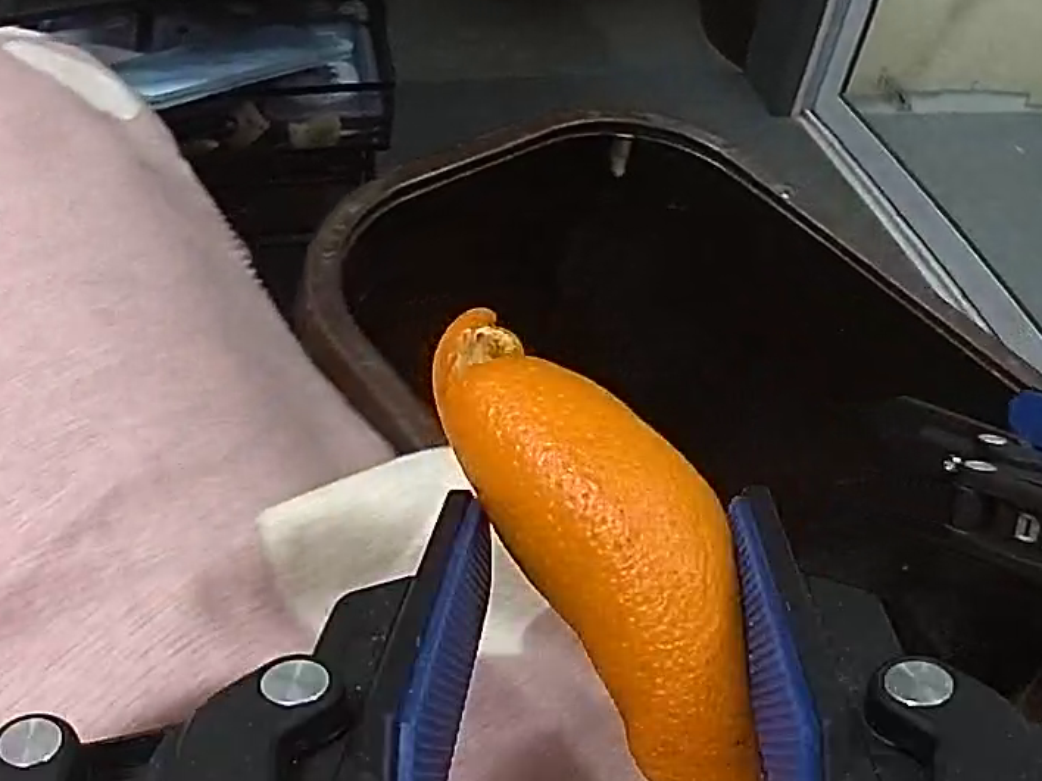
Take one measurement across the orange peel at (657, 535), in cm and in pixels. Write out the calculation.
Actual span ≈ 2.6 cm
Edge pixels: (549, 602), (720, 498)
Span in pixels = √((720 - 549)² + (602 - 498)²) = 200 px
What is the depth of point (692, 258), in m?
0.429
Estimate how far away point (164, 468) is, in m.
0.165
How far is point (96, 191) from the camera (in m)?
0.234
